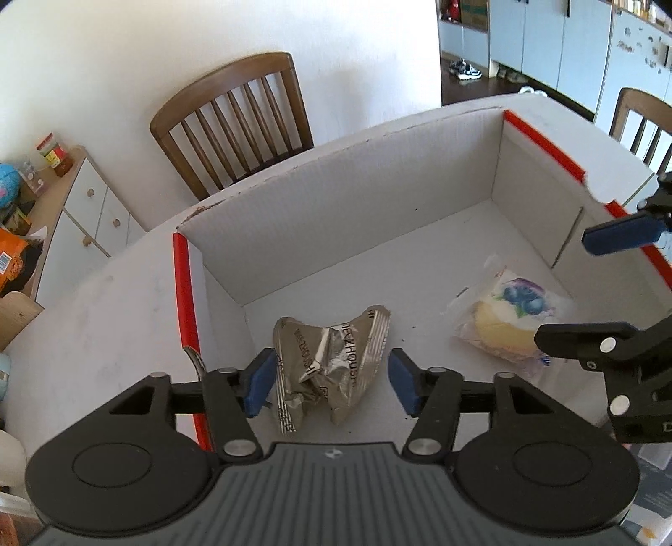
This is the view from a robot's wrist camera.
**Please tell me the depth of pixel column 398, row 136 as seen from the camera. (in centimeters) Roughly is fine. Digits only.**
20

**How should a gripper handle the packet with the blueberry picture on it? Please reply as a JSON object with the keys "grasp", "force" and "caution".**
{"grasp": "pinch the loose edge of the clear wrapper", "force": "gentle", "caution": "avoid squeezing the contents, which may be crushed"}

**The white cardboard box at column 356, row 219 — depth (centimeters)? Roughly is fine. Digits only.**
25

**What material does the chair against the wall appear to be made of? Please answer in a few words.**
Brown wood

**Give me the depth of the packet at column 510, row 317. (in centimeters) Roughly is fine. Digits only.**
18

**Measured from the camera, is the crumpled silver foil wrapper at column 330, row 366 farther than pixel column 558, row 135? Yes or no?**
no

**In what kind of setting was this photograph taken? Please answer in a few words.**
A room inside a home

